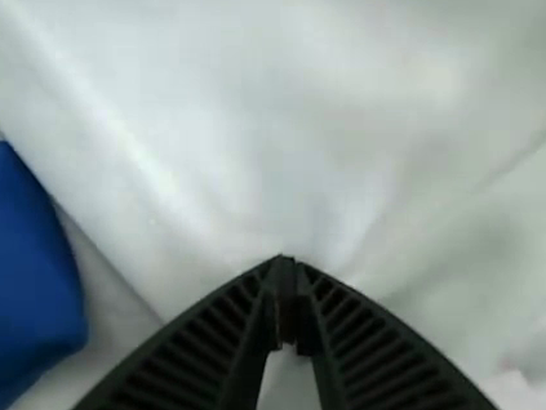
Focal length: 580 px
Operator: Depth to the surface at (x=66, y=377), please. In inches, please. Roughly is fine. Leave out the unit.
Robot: 6
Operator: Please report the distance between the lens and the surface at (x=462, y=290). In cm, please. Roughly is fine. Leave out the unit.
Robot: 12
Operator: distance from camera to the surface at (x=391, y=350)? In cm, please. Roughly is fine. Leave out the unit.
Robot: 9
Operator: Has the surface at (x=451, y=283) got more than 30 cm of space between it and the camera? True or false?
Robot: False
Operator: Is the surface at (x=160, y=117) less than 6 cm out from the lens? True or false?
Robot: False
